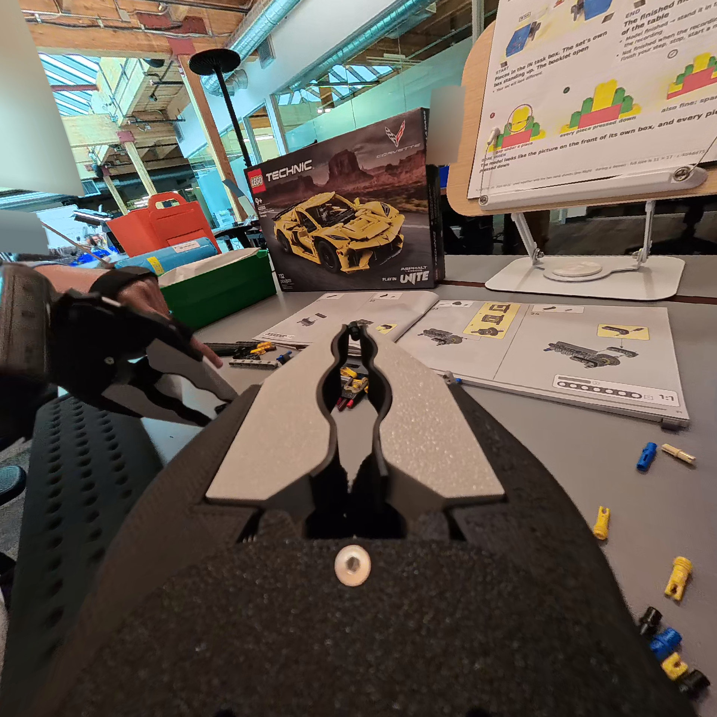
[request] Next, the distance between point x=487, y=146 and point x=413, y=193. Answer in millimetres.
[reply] 116 millimetres
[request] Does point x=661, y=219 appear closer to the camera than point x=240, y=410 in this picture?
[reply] No
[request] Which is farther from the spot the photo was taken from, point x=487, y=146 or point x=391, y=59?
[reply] Point x=391, y=59
